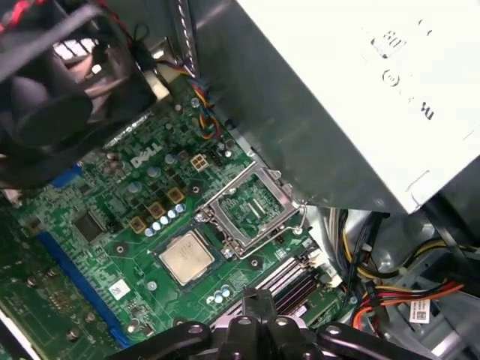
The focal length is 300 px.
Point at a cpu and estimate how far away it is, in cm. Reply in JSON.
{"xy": [185, 257], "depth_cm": 23.1}
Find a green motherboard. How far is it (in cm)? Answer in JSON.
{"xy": [98, 195], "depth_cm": 23.4}
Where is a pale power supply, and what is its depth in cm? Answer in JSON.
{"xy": [360, 90], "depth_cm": 10.3}
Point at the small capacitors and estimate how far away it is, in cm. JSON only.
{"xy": [164, 220], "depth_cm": 22.8}
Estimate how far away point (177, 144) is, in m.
0.240
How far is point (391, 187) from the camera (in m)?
0.102
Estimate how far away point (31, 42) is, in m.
0.095
